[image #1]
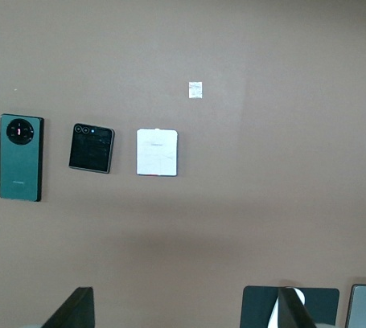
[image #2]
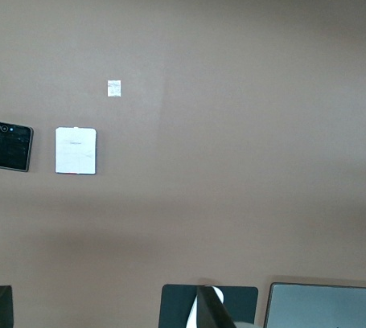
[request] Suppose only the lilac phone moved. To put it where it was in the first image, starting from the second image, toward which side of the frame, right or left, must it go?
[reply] right
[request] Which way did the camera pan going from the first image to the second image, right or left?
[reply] right
